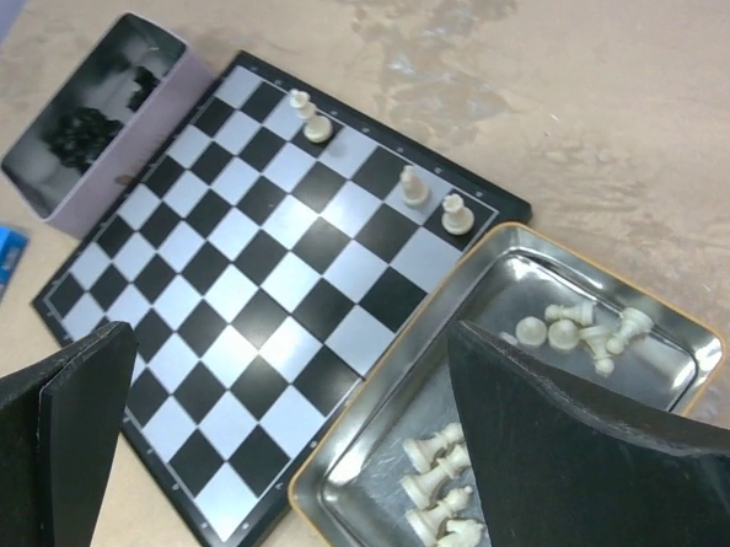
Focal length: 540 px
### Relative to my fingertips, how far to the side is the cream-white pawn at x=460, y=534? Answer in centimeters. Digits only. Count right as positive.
+8.7

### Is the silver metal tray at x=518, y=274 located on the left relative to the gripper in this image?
No

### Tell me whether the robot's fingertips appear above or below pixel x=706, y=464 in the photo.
Above

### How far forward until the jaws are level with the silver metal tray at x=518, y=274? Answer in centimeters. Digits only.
11.4

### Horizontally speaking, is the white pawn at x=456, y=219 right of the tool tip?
Yes

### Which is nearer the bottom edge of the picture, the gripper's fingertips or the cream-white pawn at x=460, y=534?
The cream-white pawn at x=460, y=534

